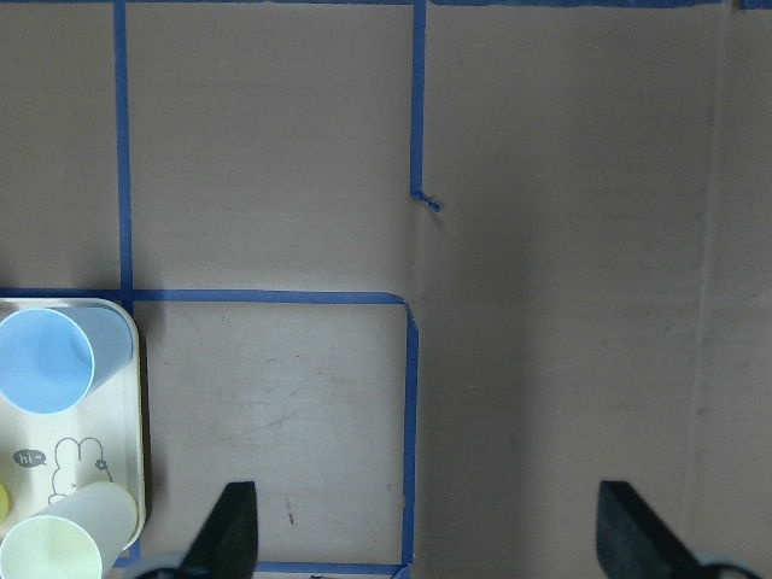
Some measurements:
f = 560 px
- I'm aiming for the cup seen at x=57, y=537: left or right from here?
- I'm going with left.
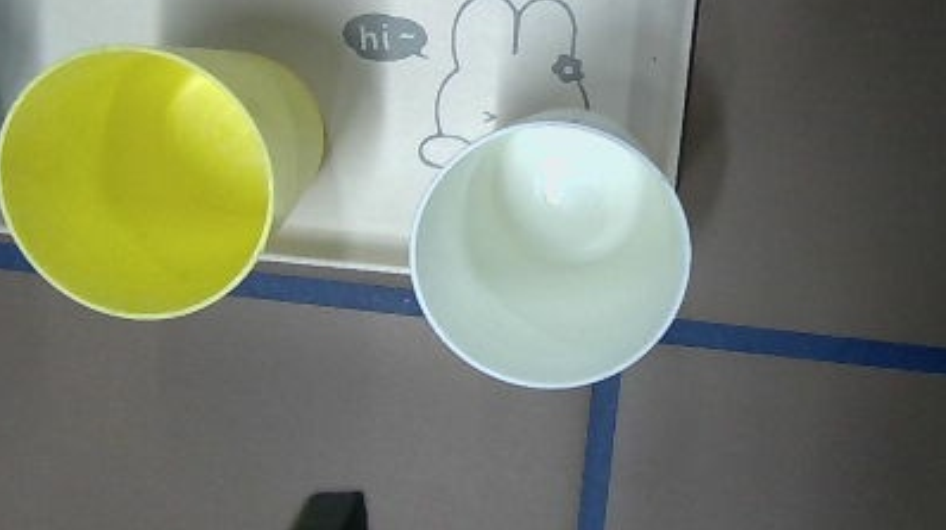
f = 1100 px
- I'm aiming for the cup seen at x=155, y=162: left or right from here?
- I'm going with left.
